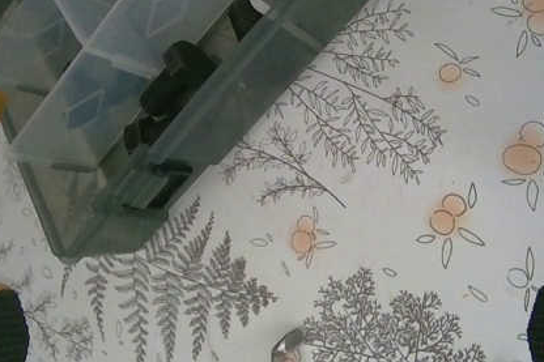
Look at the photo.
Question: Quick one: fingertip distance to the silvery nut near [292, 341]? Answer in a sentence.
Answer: The silvery nut near [292, 341] is located 137 millimetres from the end effector's fingertips.

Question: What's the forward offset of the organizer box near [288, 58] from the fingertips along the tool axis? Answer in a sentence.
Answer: Along where the gripper points, the separation between its tips and the organizer box near [288, 58] is 141 millimetres.

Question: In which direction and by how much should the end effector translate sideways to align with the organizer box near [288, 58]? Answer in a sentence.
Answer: With respect to the gripper tips, the lateral displacement of the organizer box near [288, 58] is 5 millimetres right.

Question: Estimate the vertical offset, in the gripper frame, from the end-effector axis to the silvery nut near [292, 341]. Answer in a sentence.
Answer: The TCP, moving up or down in gripper coordinates to center on the silvery nut near [292, 341], needs to go 107 millimetres down.

